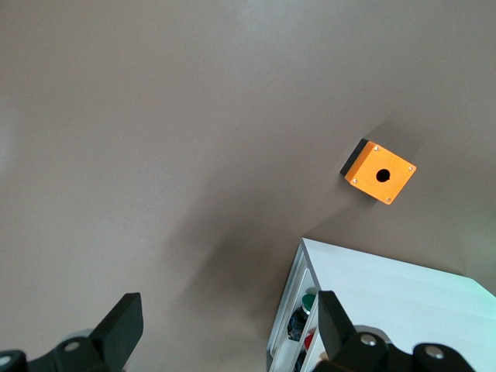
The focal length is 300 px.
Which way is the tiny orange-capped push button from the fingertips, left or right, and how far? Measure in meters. From here, 0.208 metres right.
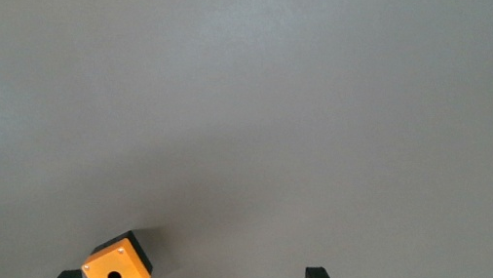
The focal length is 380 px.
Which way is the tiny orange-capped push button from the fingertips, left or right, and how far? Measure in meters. From here, 0.136 metres left.
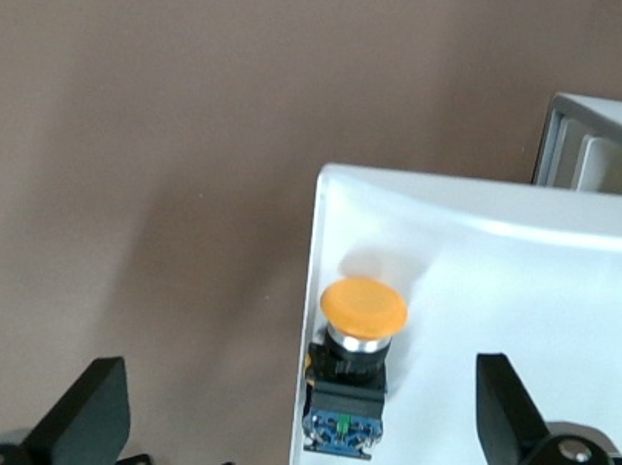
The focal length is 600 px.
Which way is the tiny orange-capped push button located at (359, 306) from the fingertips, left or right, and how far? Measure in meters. From here, 0.020 metres right.
